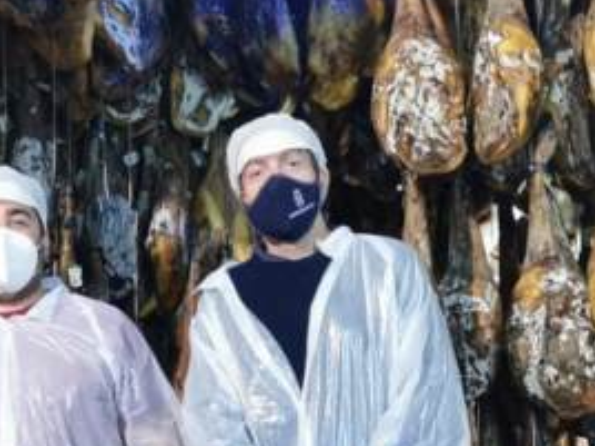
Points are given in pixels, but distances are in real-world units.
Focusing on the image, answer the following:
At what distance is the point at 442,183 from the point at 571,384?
29.5 inches

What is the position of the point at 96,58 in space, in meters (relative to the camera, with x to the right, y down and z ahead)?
(-0.56, -0.46, 4.92)

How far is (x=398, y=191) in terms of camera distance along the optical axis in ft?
16.5

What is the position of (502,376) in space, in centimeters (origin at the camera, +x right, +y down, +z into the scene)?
(54, 40, 465)

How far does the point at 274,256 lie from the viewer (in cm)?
381

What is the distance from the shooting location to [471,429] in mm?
4594

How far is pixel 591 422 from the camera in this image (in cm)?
453

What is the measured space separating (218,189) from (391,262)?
1325 millimetres

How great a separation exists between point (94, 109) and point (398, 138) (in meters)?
1.00

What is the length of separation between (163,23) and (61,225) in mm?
647

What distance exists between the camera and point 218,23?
4919 millimetres

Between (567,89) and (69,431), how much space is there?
1.62 metres

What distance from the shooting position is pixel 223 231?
496cm

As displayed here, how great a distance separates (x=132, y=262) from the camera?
16.4 ft

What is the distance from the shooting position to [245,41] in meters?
4.90

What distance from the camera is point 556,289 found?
434 centimetres

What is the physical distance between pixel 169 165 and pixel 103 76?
0.32m

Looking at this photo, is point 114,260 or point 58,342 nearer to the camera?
point 58,342

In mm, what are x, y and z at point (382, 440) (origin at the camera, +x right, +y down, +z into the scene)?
(173, 443, 3592)

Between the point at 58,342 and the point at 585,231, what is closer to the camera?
the point at 58,342
